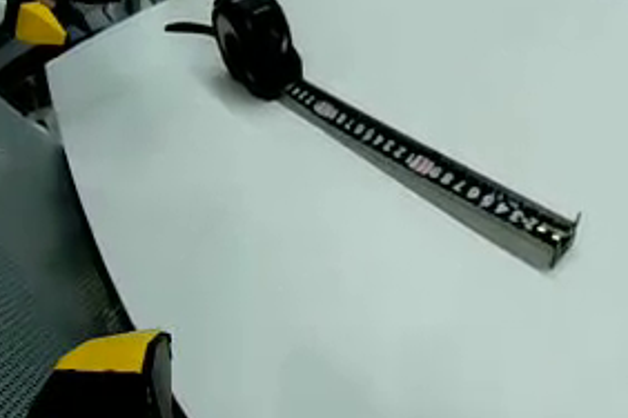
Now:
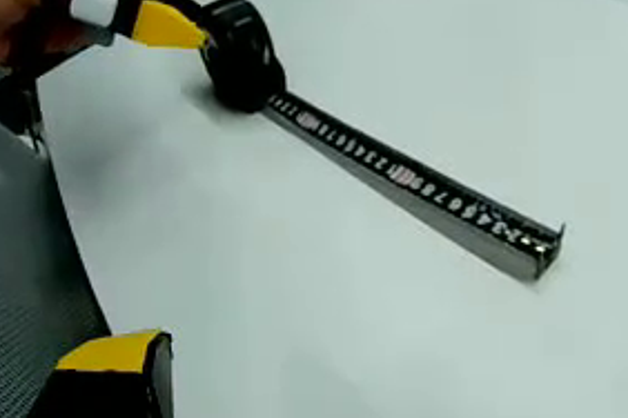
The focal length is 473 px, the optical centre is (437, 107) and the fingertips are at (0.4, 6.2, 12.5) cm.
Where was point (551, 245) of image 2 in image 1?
[566, 234]
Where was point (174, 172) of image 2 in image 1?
[190, 158]
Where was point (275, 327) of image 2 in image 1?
[292, 313]
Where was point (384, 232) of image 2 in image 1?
[400, 220]
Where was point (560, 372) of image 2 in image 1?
[572, 358]
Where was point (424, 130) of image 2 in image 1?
[440, 120]
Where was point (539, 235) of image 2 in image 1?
[555, 224]
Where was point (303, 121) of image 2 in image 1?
[321, 109]
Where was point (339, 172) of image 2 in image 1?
[357, 160]
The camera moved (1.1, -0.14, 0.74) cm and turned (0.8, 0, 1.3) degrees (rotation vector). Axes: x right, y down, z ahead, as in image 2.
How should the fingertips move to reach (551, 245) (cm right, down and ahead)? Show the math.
Same point in image 1: (566, 234)
Lens distortion: too large to triangulate
Depth by eye ≈ 22.3 cm
Right of the camera ≈ 5.6 cm
Down from the camera ≈ 6.8 cm
From the fingertips = (right, down, depth) - fingertips = (5.6, 6.8, 22.3) - (0.4, 6.2, 12.5) = (5.2, 0.6, 9.8) cm
Would closing now pinch that exact spot? no
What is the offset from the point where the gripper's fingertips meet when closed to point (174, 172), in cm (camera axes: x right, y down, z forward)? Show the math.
Same point in image 1: (190, 158)
Lens distortion: too large to triangulate
Depth by eye ≈ 30.6 cm
Right of the camera ≈ -19.2 cm
Down from the camera ≈ 4.7 cm
From the fingertips = (right, down, depth) - fingertips = (-19.2, 4.7, 30.6) - (0.4, 6.2, 12.5) = (-19.6, -1.5, 18.1) cm
Would closing now pinch that exact spot? no
